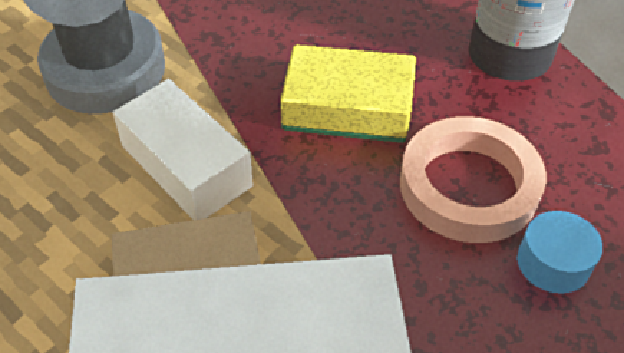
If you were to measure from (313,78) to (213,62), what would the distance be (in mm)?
120

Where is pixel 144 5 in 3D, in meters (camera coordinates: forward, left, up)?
(0.766, 0.173, 0.178)

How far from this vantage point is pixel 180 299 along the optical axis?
47.2cm

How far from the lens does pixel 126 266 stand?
53.2 centimetres

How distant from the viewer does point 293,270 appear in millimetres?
486

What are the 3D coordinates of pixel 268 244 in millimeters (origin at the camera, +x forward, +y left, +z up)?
(587, 34, -53)

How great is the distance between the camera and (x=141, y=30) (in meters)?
0.69

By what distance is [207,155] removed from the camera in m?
0.58

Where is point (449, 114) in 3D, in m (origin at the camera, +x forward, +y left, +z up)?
(0.672, -0.120, 0.055)

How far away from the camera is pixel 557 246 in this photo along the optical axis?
1.815 feet

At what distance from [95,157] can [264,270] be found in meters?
0.23

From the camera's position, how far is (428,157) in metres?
0.63

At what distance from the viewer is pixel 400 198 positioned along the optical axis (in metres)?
0.61

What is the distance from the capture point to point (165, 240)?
54.6cm
